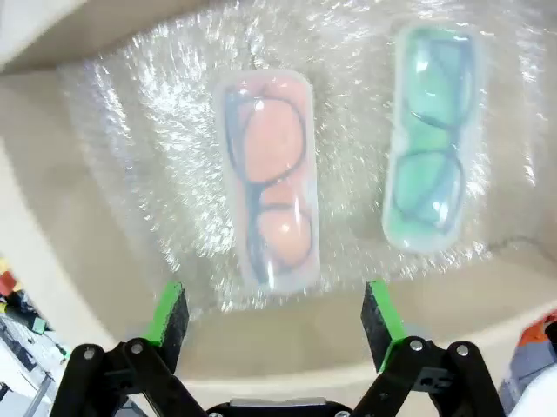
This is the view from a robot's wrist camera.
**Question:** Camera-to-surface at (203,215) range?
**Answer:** 0.247m

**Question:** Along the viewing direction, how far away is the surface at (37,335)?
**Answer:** 0.610m

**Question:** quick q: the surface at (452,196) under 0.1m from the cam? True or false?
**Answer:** false

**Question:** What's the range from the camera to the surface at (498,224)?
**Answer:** 0.230m

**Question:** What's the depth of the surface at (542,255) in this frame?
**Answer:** 0.208m

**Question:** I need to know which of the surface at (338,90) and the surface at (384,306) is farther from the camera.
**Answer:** the surface at (338,90)

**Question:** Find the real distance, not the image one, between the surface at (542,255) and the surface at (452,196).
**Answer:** 0.120m

